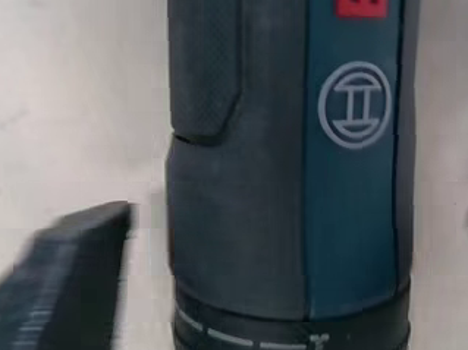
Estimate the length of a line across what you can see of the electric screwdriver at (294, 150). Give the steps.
Real span ≈ 3.8 cm
Endpoints: (171, 148), (415, 153)
Span in the image = √((415 - 171)² + (153 - 148)²) = 244 px
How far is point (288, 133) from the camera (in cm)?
7.9
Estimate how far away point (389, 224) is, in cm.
8.8
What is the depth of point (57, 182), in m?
0.111
